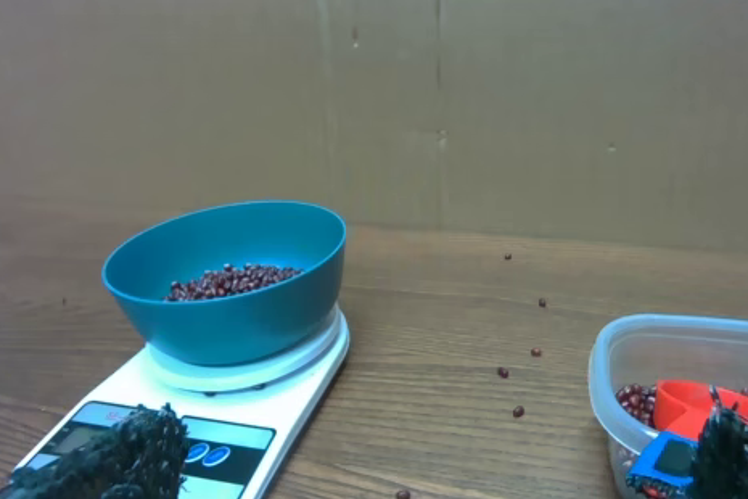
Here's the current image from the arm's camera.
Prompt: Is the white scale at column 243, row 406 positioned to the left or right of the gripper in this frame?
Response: left

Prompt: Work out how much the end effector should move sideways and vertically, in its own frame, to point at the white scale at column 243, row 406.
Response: left by 13.2 cm / down by 16.3 cm

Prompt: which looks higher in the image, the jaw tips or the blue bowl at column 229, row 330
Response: the blue bowl at column 229, row 330

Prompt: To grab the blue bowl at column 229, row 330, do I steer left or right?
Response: left

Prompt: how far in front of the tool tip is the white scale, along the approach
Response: around 19.3 cm

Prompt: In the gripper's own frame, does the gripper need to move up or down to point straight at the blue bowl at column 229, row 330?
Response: down

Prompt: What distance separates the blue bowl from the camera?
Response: around 32.1 cm

